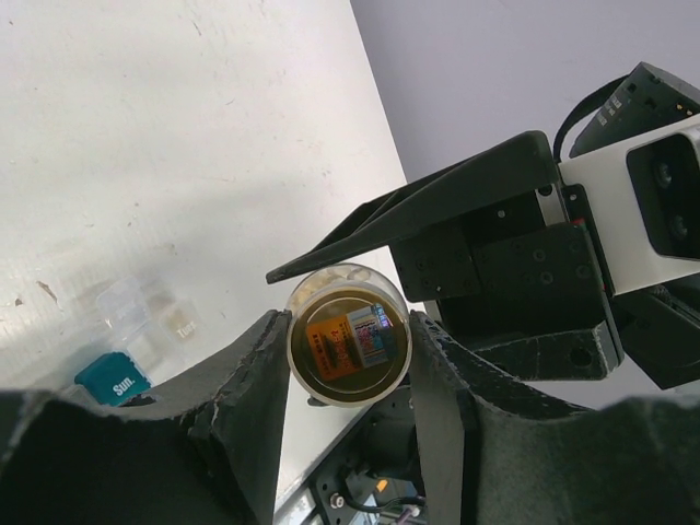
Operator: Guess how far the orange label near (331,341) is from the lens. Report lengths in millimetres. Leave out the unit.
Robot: 135
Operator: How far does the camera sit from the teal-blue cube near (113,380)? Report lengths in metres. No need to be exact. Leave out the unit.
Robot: 0.26
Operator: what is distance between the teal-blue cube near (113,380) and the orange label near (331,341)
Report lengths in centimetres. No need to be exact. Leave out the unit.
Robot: 20
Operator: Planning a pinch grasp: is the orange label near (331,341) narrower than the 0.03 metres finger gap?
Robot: yes
